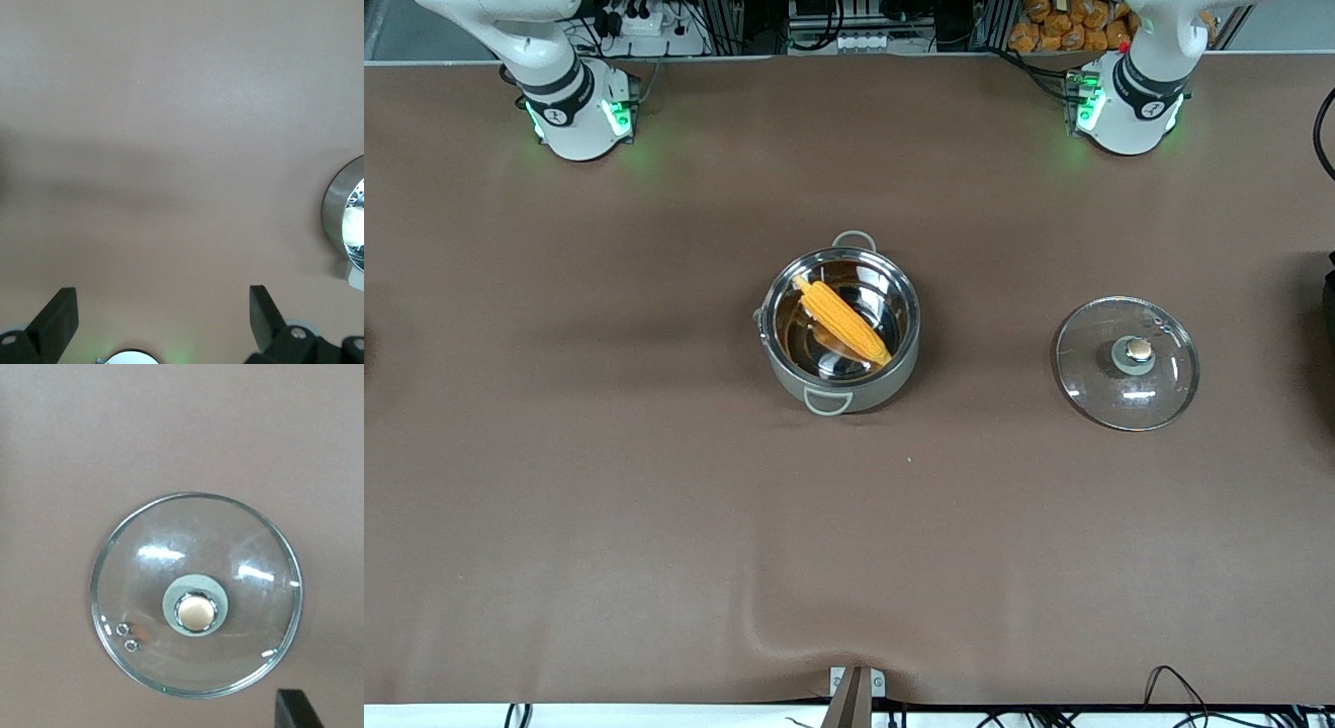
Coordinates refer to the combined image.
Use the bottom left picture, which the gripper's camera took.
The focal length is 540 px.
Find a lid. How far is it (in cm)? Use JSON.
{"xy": [196, 613], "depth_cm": 56.2}
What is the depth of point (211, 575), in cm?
61.8
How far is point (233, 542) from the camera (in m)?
0.614
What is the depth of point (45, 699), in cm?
64.6
